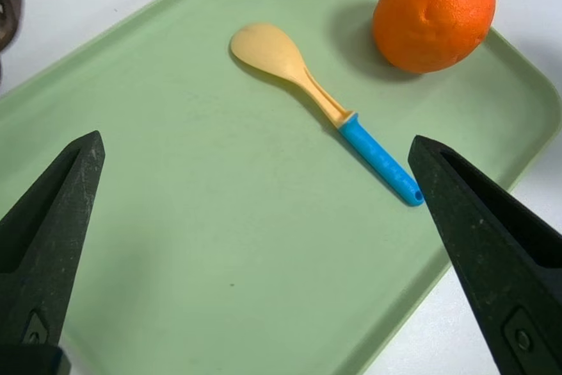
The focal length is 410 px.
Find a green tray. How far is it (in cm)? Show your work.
Location: (26, 119)
Endpoints: (155, 0), (388, 340)
Size in the image = √((388 - 155)² + (340 - 0)²) = 412 px
True size ≈ 27.6 cm
Depth = focal length · true size / size in the image = 410 · 27.6 / 412 = 27.5 cm
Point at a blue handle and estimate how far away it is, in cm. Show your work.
Location: (379, 158)
Endpoints: (346, 121), (419, 204)
Size in the image = √((419 - 346)² + (204 - 121)²) = 111 px
True size ≈ 7.5 cm
Depth = focal length · true size / size in the image = 410 · 7.5 / 111 = 27.7 cm
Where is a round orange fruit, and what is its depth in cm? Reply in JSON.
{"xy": [433, 12], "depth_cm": 26.0}
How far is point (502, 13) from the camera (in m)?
0.357
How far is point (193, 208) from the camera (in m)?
0.264
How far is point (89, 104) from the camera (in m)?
0.275
